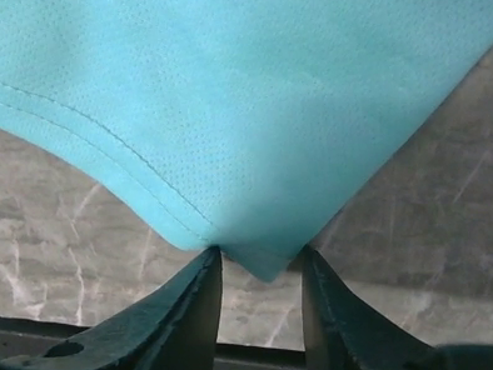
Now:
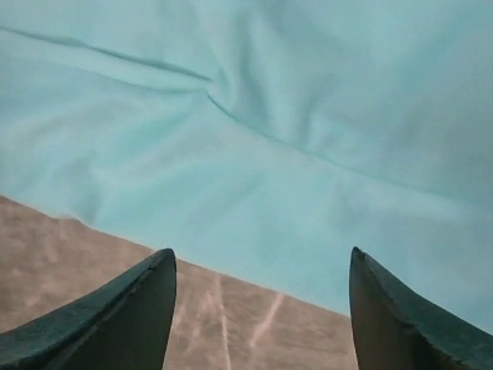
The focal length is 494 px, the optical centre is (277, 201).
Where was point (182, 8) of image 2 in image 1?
out of view
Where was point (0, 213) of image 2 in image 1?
out of view
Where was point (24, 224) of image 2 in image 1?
out of view
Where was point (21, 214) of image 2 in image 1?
out of view
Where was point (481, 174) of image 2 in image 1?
out of view
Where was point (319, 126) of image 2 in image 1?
out of view
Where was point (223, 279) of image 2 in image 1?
out of view
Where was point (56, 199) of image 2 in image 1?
out of view
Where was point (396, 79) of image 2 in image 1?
out of view
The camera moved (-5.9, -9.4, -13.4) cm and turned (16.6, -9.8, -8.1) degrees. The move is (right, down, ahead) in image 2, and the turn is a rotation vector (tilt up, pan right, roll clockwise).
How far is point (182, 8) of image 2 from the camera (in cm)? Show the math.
Same point in image 1: out of view, so can't triangulate
Depth ≈ 24.8 cm
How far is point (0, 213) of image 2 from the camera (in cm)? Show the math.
Same point in image 1: out of view, so can't triangulate
Depth ≈ 34.6 cm
